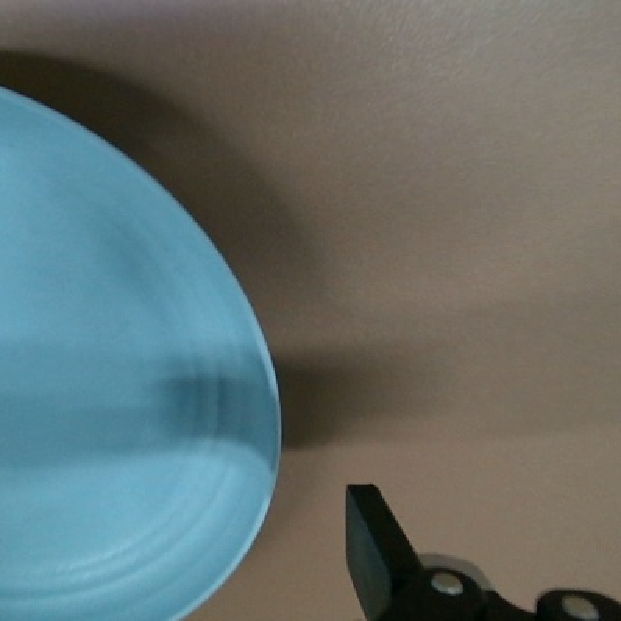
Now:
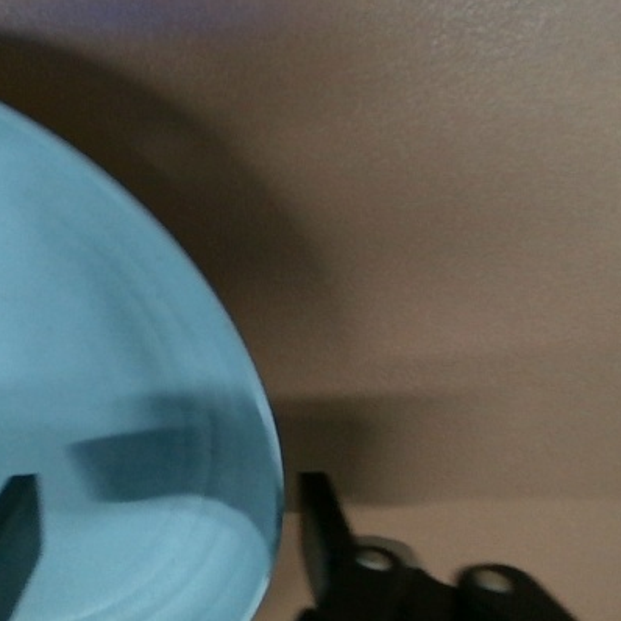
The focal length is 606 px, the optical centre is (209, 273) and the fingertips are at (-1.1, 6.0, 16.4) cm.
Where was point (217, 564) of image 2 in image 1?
[225, 498]
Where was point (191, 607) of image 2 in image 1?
[201, 536]
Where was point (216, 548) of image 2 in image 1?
[223, 485]
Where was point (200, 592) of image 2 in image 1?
[209, 522]
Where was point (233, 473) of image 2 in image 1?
[239, 420]
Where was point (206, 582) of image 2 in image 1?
[214, 513]
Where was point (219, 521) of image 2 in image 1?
[226, 461]
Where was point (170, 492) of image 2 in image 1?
[183, 439]
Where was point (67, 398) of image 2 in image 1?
[95, 359]
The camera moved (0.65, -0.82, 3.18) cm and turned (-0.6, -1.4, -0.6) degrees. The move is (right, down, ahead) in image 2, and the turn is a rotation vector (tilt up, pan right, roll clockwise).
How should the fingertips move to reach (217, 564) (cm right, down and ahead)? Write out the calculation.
Same point in image 1: (225, 498)
Lens distortion: small
Corrected for the turn = (225, 498) rotated by (0.6, 1.4, 0.6) degrees = (237, 491)
Parallax in y = 491 - 564 = -73 px
Pixels from centre = 491 - 273 = 218 px
Depth = (focal length * move down - pixels from centre * move ahead) / parallax = (606 * (-0.82) - 218 * 3.18) / (-73) = (-496.92 - 693.24) / (-73) = -1190.16 / (-73) = 16.3 cm
Right of the camera = (x - centre x) * depth / focal length = (217 - 209) * 16.3 / 606 = 0.2 cm
Down from the camera = (y - centre y) * depth / focal length = (564 - 273) * 16.3 / 606 = 7.8 cm
From the fingertips = (right, down, depth) - fingertips = (0.2, 7.8, 16.3) - (-1.1, 6.0, 16.4) = (1.3, 1.8, -0.1) cm
Would the fingertips close on that exact spot? no
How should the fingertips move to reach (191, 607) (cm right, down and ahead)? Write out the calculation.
Same point in image 1: (201, 536)
Lens distortion: small
Corrected for the turn = (201, 536) rotated by (0.6, 1.4, 0.6) degrees = (213, 528)
Parallax in y = 528 - 607 = -79 px
Pixels from centre = 528 - 273 = 255 px
Depth = (focal length * move down - pixels from centre * move ahead) / parallax = (606 * (-0.82) - 255 * 3.18) / (-79) = (-496.92 - 810.9) / (-79) = -1307.82 / (-79) = 16.6 cm
Right of the camera = (x - centre x) * depth / focal length = (191 - 209) * 16.6 / 606 = -0.5 cm
Down from the camera = (y - centre y) * depth / focal length = (607 - 273) * 16.6 / 606 = 9.1 cm
From the fingertips = (right, down, depth) - fingertips = (-0.5, 9.1, 16.6) - (-1.1, 6.0, 16.4) = (0.6, 3.1, 0.2) cm
Would the fingertips close on that exact spot? no
